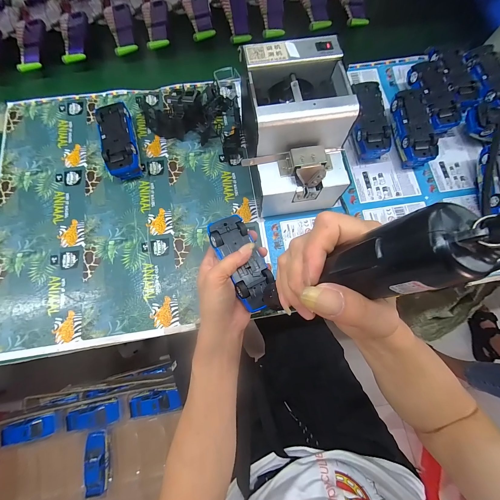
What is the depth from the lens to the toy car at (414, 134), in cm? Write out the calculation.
Opposite edges: (399, 91), (424, 165)
True size parallel to the image plane ≈ 13.4 cm
Size in the image = √((424 - 399)² + (165 - 91)²) = 78 px
Focal length ≈ 240 px
Depth = focal length · true size / size in the image = 240 · 13.4 / 78 = 41.2 cm
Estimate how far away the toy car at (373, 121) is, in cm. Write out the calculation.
Opposite edges: (357, 83), (378, 159)
True size parallel to the image plane ≈ 13.6 cm
Size in the image = √((378 - 357)² + (159 - 83)²) = 79 px
Depth = focal length · true size / size in the image = 240 · 13.6 / 79 = 41.3 cm
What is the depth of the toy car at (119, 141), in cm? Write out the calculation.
Opposite edges: (109, 104), (127, 180)
True size parallel to the image plane ≈ 13.2 cm
Size in the image = √((127 - 109)² + (180 - 104)²) = 78 px
Depth = focal length · true size / size in the image = 240 · 13.2 / 78 = 40.6 cm
